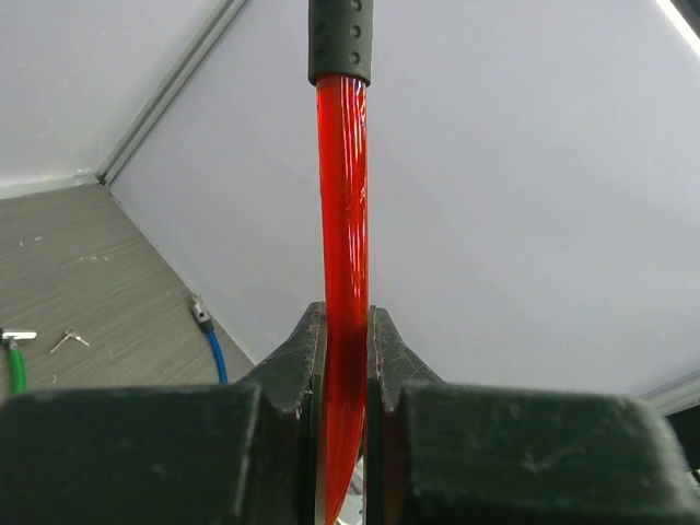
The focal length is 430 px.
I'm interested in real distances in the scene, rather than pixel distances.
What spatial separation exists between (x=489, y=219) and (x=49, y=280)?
747 millimetres

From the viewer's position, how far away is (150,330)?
2.550 feet

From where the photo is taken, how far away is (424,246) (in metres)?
0.804

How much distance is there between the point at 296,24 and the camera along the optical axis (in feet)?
2.444

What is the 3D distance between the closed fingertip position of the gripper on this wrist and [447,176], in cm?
65.3

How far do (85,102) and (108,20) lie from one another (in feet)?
0.535

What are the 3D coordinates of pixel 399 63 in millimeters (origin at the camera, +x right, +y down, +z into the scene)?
(84, -338, 720)

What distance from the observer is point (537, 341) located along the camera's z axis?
801mm

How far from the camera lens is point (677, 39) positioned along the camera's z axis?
2.019 ft

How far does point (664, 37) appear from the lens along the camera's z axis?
2.029ft

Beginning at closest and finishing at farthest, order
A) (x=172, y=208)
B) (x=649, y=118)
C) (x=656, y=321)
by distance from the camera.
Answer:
(x=649, y=118) < (x=656, y=321) < (x=172, y=208)

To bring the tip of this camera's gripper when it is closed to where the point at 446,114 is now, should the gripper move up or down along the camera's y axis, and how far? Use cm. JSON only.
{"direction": "up", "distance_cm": 27.2}

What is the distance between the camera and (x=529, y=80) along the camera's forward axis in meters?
0.678

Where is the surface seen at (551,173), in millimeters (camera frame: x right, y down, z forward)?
(335, -152, 709)

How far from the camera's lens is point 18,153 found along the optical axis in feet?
2.293

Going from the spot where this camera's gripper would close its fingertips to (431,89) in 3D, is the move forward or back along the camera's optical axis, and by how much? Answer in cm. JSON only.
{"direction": "forward", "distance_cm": 57.0}

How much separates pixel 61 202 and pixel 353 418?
2.895 ft

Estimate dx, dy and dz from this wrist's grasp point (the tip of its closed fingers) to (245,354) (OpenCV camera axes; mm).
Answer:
(-223, 178, 773)

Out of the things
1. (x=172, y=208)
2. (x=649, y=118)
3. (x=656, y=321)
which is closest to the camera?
(x=649, y=118)

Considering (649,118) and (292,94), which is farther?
(292,94)

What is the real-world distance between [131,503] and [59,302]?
79.5 centimetres

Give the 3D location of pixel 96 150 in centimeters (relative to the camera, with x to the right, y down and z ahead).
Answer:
(-50.8, -22.9, 85.1)

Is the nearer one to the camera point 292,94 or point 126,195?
point 292,94

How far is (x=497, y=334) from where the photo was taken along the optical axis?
817mm

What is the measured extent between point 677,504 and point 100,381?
0.763 metres

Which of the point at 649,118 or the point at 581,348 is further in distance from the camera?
the point at 581,348

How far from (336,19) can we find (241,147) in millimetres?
787
